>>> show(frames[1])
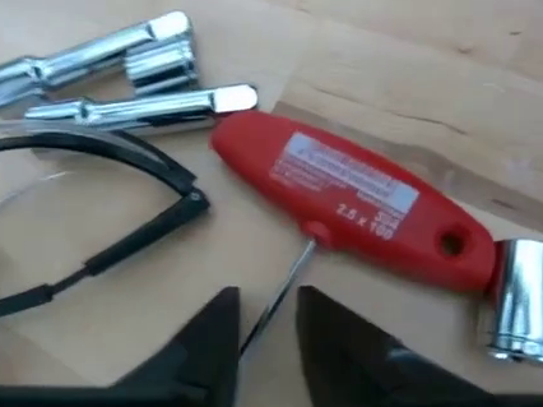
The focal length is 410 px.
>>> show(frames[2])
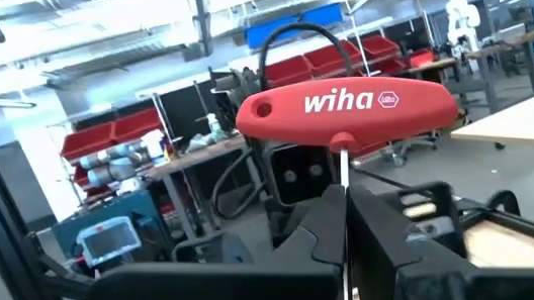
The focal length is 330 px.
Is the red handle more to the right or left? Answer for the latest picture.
right

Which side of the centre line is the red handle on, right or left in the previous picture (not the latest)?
right

